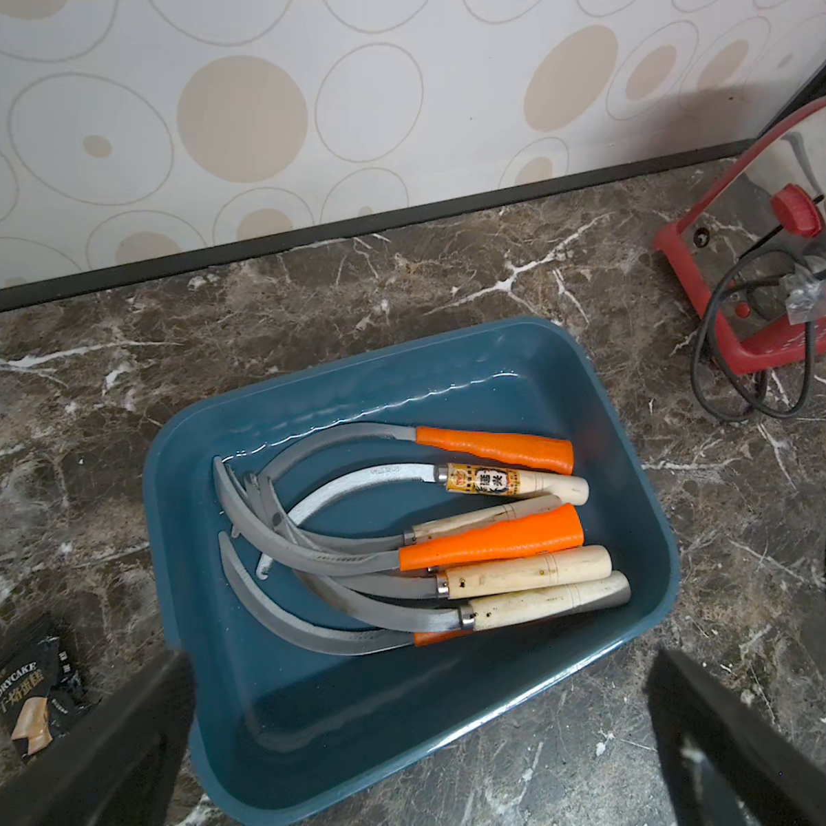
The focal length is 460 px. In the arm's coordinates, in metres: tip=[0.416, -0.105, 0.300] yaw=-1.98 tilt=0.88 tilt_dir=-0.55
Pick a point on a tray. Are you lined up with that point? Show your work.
Tray: pixel (311, 724)
Spot straight below the gripper: (357, 636)
Offset right in the image: about -0.029 m
Offset up in the image: about -0.053 m
Image right, in the arm's axes = (cos(yaw), sin(yaw)) = (cos(-1.98), sin(-1.98)) = (-0.398, -0.917)
Image up, in the arm's axes = (-sin(yaw), cos(yaw)) = (0.917, -0.398)
Move = offset right * image right + offset up * image up = -0.029 * (-0.398, -0.917) + (-0.053) * (0.917, -0.398) = (-0.037, 0.048) m
Goal = tip + move = (0.416, -0.105) + (-0.037, 0.048) = (0.379, -0.057) m
Length of the move = sqrt((-0.037)^2 + 0.048^2) = 0.061 m
Lined up (within 0.02 m)? 0.061 >= 0.02, so no
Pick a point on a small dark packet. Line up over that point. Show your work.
Small dark packet: pixel (31, 678)
Spot straight below the gripper: (357, 636)
Offset right in the image: about -0.207 m
Offset up in the image: about -0.022 m
Image right, in the arm's axes = (cos(yaw), sin(yaw)) = (cos(-1.98), sin(-1.98)) = (-0.398, -0.917)
Image up, in the arm's axes = (-sin(yaw), cos(yaw)) = (0.917, -0.398)
Move = offset right * image right + offset up * image up = -0.207 * (-0.398, -0.917) + (-0.022) * (0.917, -0.398) = (0.062, 0.199) m
Goal = tip + move = (0.416, -0.105) + (0.062, 0.199) = (0.478, 0.094) m
Length of the move = sqrt(0.062^2 + 0.199^2) = 0.208 m
Lined up before moving (within 0.02 m)? 0.208 >= 0.02, so no
